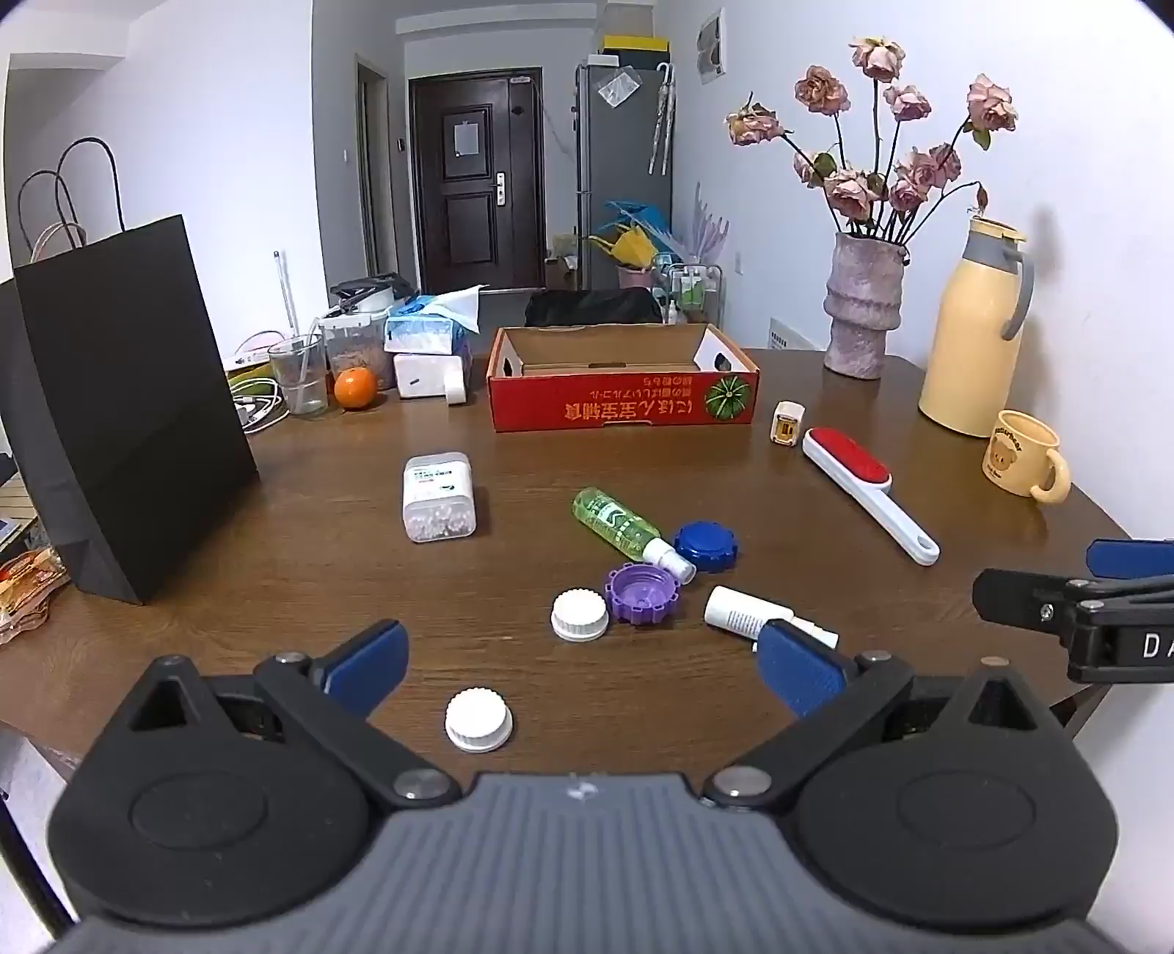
If a scanner swept across the photo starting from its left edge, which would it reach first, the yellow mug or the purple lid at pixel x=644, y=593?
A: the yellow mug
B: the purple lid
Answer: B: the purple lid
Project the centers of the green spray bottle at pixel x=629, y=523 and the white pill jar onto the image's horizontal axis. Which end of the resulting interval, right or left, comes from the green spray bottle at pixel x=629, y=523?
A: right
B: left
Answer: A: right
If the green spray bottle at pixel x=629, y=523 is handed over to where the white pill jar sits, which way does it travel in the image, right or left?
A: left
B: right
Answer: A: left
Scanning the photo from top to bottom, which of the green spray bottle at pixel x=629, y=523 or the yellow thermos would you reach first?
A: the green spray bottle
B: the yellow thermos
Answer: B: the yellow thermos
If this photo were rotated 180 degrees, would the small white box at pixel x=787, y=424 end up right of centre?
A: yes
B: no
Answer: B: no
In the horizontal range covered by the blue lid at pixel x=705, y=545 and the yellow mug, is the blue lid at pixel x=705, y=545 at the left or right end?
A: left
B: right
Answer: A: left
